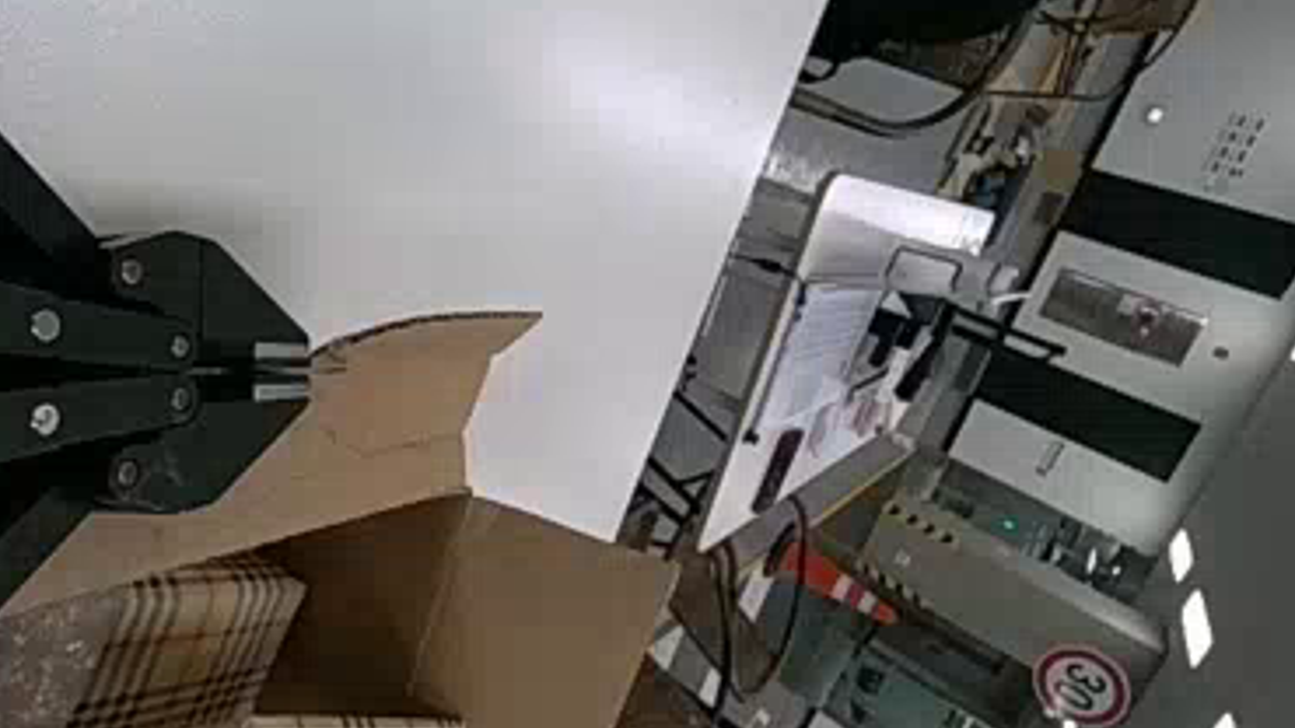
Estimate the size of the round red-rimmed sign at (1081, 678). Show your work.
Physical size ≈ 43.3 cm
Endpoints: (1081, 649), (1081, 726)
Size in pixels = 726 − 649 = 77 px
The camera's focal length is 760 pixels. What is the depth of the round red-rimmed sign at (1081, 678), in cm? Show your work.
Depth = focal length × physical size ÷ size in pixels = 760 × 43.3 ÷ 77 = 427.4 cm
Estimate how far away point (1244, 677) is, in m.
4.71
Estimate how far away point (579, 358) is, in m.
0.45
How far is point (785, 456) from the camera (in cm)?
129.4
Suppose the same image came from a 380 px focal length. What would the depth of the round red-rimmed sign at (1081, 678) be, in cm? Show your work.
Depth = focal length × physical size ÷ size in pixels = 380 × 43.3 ÷ 77 = 213.7 cm
